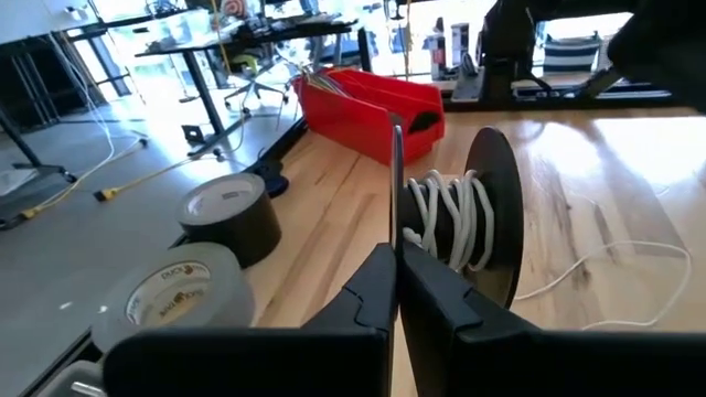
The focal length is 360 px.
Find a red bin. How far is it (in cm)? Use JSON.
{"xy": [351, 119], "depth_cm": 57.6}
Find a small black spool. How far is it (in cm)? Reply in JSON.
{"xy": [491, 158], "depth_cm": 14.3}
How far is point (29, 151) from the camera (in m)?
2.826
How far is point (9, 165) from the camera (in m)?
2.905
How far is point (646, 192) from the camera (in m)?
0.425
